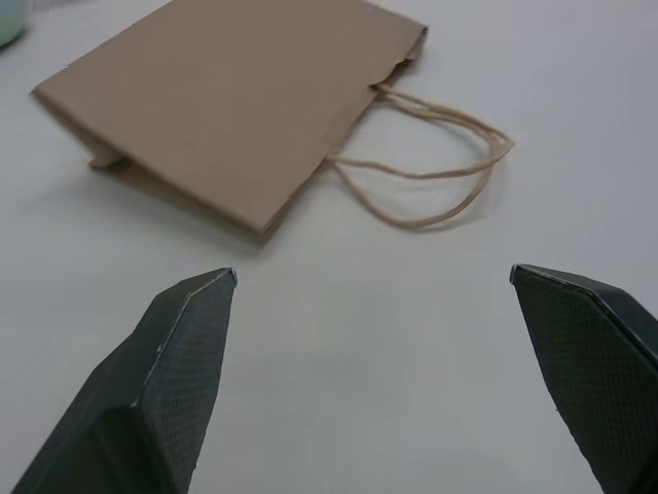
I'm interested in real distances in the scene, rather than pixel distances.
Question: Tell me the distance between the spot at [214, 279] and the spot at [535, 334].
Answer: 2.9 inches

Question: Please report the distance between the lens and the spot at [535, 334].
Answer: 3.6 inches

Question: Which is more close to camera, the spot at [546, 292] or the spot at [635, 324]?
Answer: the spot at [635, 324]

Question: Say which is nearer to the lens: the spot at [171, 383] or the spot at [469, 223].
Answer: the spot at [171, 383]

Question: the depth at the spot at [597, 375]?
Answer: 2.7 inches

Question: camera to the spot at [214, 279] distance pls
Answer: 3.4 inches

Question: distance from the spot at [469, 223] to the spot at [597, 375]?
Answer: 5.4 inches

